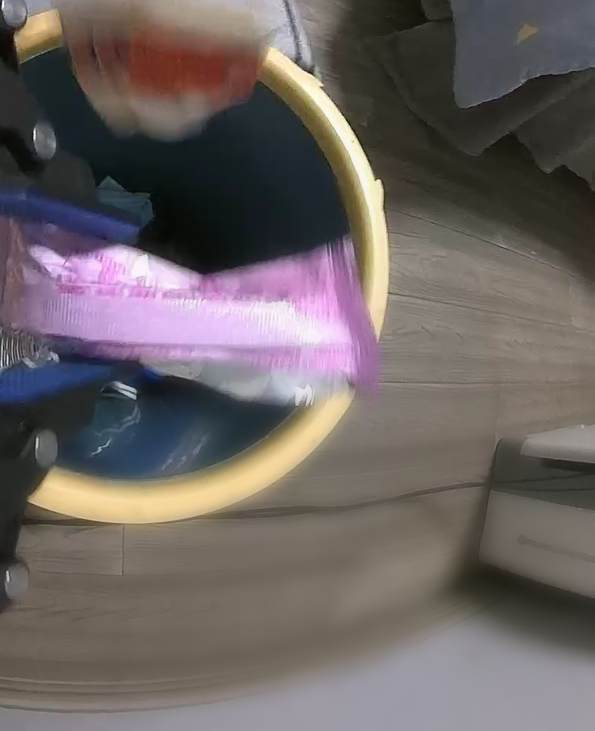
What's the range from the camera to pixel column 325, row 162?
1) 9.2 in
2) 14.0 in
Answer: 1)
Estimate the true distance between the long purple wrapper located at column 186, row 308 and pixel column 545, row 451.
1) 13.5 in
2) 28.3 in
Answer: 2)
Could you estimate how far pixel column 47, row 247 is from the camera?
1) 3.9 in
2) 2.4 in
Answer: 1)
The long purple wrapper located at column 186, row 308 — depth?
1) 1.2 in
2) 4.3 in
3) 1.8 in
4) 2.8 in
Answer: 2)
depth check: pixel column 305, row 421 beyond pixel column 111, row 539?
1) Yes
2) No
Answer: 2)
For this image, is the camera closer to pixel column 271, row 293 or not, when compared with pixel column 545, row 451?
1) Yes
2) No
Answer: 1)
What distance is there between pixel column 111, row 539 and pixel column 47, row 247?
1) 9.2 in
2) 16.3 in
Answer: 2)
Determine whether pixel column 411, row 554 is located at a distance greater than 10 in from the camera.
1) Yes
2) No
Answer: 1)
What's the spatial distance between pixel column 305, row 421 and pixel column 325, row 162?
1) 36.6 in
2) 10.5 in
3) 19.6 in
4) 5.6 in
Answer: 4)
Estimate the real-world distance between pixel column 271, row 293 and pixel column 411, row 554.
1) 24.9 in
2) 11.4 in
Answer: 1)
